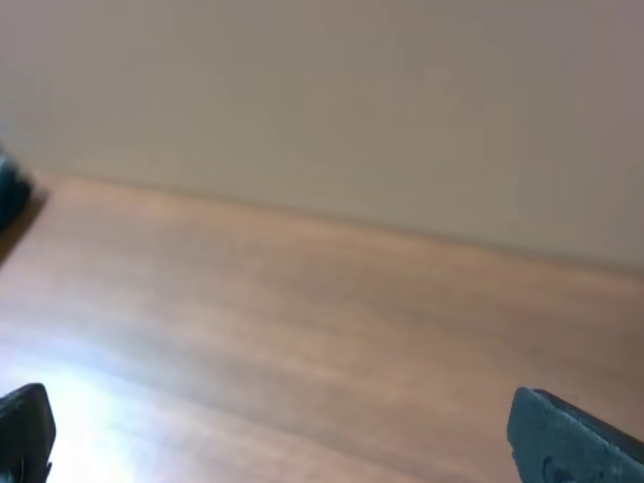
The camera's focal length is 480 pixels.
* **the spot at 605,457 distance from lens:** 7.2 centimetres
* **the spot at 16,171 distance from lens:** 57.5 centimetres
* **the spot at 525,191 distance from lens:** 41.7 centimetres
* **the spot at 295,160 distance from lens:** 46.7 centimetres
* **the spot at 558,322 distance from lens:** 42.7 centimetres
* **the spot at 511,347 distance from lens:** 41.3 centimetres
